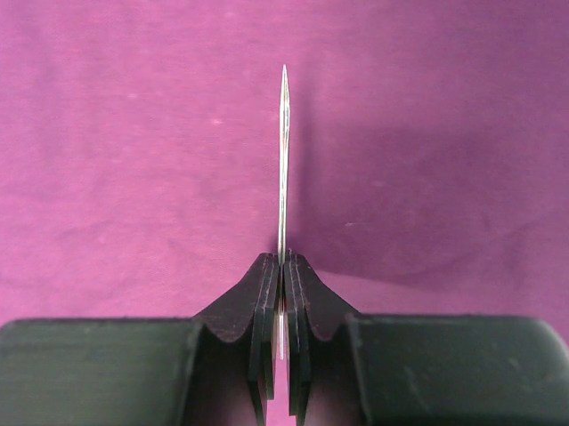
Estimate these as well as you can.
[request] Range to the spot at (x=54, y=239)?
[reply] Roughly 17.5 centimetres.
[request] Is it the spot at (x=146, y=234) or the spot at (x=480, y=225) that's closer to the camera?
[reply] The spot at (x=480, y=225).
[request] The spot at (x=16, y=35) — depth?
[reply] Roughly 13.0 centimetres.
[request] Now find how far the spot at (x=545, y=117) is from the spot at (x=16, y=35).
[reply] Roughly 18.7 centimetres.
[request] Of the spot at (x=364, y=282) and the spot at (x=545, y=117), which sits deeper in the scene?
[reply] The spot at (x=364, y=282).
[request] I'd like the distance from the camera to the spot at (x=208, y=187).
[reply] Roughly 14.4 centimetres.
